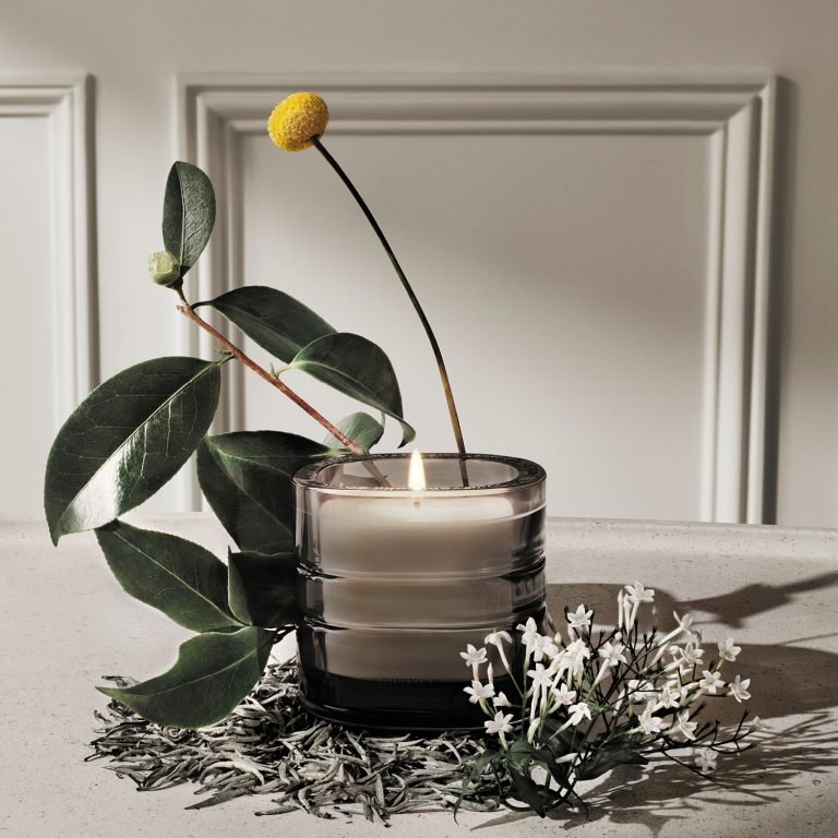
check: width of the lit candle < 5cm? No
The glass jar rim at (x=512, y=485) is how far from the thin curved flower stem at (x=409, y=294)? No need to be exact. 9cm
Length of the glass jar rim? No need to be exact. 10cm
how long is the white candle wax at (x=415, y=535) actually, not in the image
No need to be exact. 8cm
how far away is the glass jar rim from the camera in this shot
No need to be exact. 62cm
